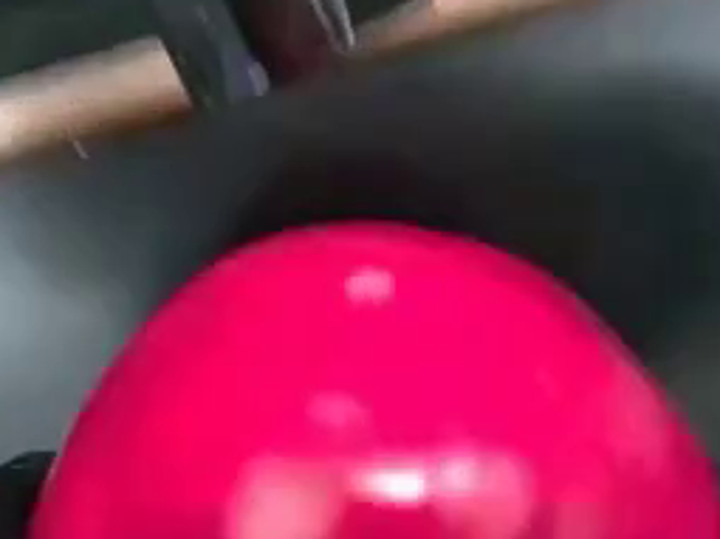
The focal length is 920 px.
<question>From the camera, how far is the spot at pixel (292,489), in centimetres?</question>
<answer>7 centimetres.</answer>
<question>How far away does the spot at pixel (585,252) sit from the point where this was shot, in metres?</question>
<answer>0.12 metres.</answer>
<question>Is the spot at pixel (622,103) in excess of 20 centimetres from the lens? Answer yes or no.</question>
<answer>No.</answer>
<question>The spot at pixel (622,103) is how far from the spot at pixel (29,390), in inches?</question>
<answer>3 inches.</answer>
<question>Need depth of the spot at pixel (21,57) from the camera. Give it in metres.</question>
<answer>0.09 metres.</answer>
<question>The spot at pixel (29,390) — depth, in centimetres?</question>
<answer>12 centimetres.</answer>
